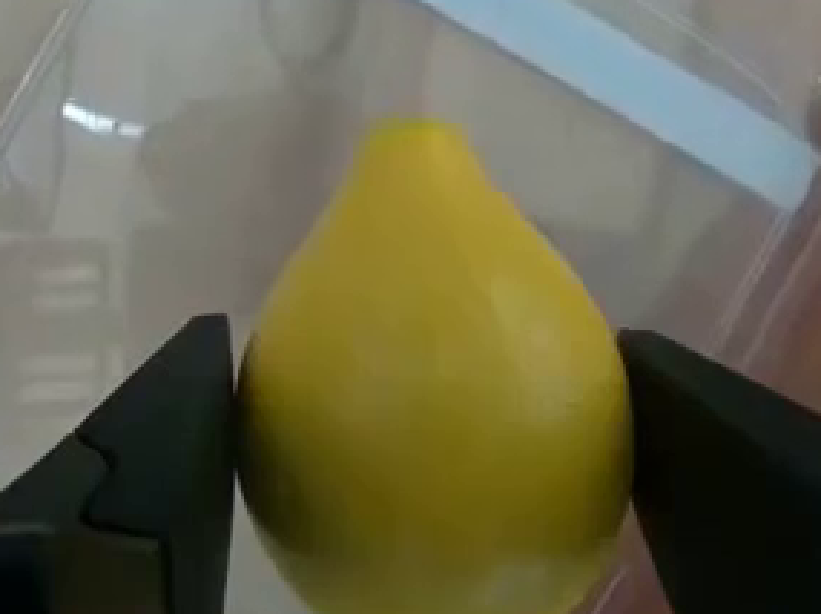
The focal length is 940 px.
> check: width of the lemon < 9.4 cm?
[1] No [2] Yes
[2]
